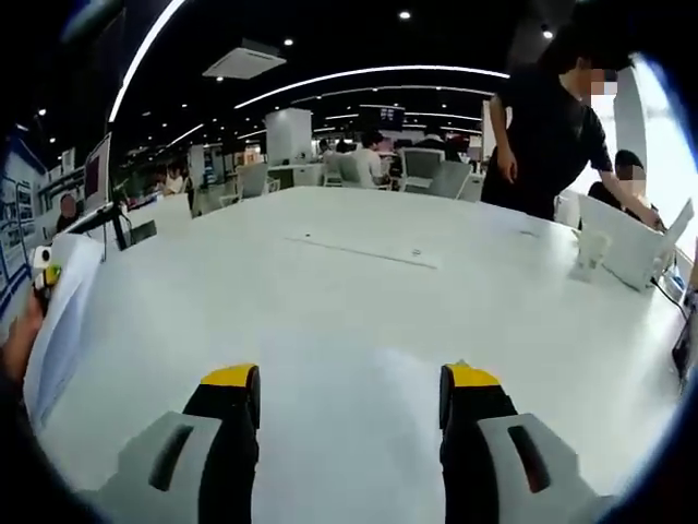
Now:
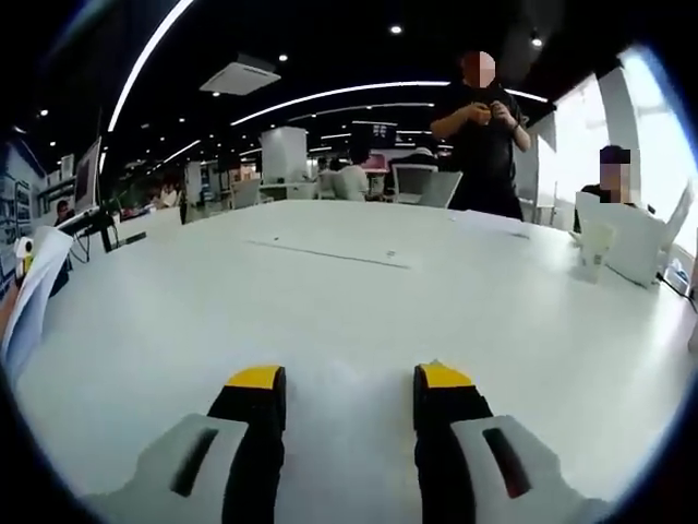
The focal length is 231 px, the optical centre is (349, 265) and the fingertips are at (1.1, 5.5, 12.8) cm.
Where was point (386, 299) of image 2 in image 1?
[412, 301]
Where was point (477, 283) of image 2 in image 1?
[490, 284]
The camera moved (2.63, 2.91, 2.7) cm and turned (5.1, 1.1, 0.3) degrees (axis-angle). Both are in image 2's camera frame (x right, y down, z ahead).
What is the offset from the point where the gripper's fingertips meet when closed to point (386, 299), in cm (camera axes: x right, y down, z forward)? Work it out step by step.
Match in image 1: (412, 301)
Lens distortion: small
Without the rotation = (412, 301) rotated by (-5.1, -1.1, -0.3) degrees = (409, 322)
Parallax in x = 409 - 386 = 23 px
Pixels from centre = 409 - 349 = 60 px
Depth = (focal length × move right - pixels from centre × move ahead) / parallax = (231 × 2.63 - 60 × 2.7) / 23 = (607.53 - 162) / 23 = 445.53 / 23 = 19.4 cm
Right of the camera = (x - centre x) × depth / focal length = (386 - 349) × 19.4 / 231 = 3.1 cm
Down from the camera = (y - centre y) × depth / focal length = (299 - 265) × 19.4 / 231 = 2.9 cm
Offset = (right, down, depth) - fingertips = (3.1, 2.9, 19.4) - (1.1, 5.5, 12.8) = (2.0, -2.6, 6.6) cm
Between the fingers? no
